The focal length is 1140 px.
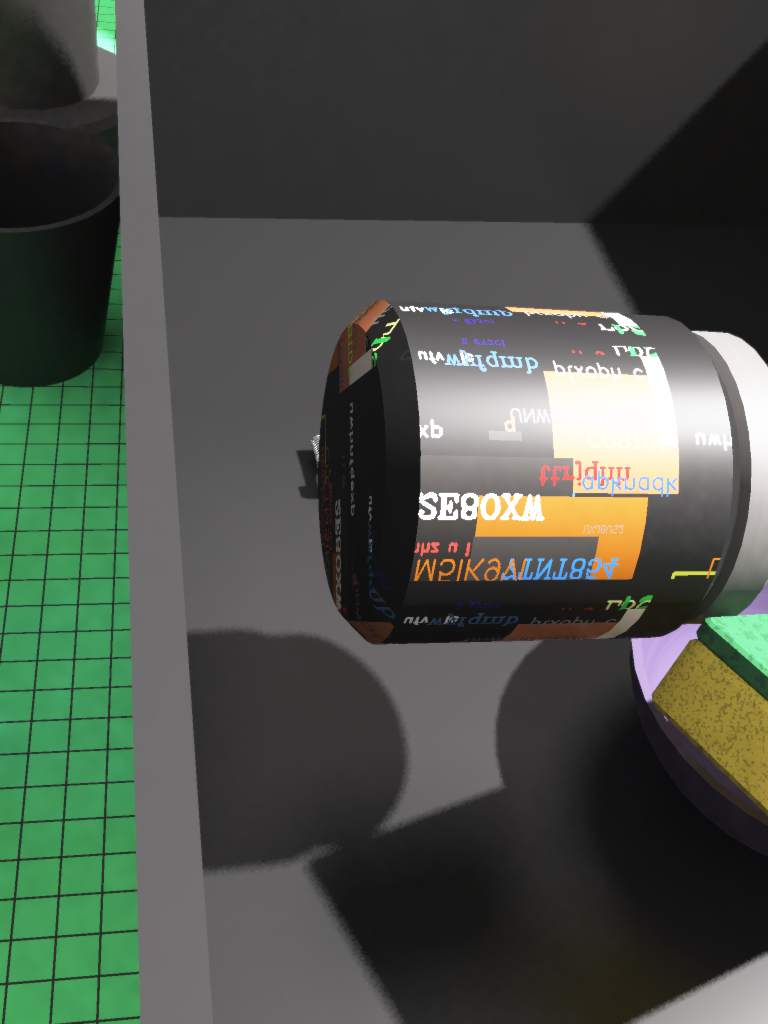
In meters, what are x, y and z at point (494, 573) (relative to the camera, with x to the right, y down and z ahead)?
(0.025, 0.014, 0.253)

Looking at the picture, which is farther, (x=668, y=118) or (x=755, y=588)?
(x=668, y=118)

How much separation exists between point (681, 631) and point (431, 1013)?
159mm

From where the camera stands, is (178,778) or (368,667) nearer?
(178,778)

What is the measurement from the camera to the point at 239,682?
389 millimetres

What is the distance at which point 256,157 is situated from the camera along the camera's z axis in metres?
0.576

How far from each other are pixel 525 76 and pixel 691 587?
38.2cm

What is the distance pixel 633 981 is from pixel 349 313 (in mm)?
332

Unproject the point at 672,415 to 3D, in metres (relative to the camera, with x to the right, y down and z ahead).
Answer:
(0.066, -0.022, 0.259)

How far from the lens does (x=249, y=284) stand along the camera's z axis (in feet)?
1.828

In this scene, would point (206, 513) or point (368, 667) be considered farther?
point (206, 513)

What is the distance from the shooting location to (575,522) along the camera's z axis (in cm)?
25.2

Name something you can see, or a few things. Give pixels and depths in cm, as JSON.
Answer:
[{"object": "jar", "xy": [540, 474], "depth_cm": 24.8}]

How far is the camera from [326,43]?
1.772 ft

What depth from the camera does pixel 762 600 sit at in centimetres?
41.4

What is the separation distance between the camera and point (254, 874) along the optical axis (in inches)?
13.42

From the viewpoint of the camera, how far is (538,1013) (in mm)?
322

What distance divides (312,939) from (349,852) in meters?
0.030
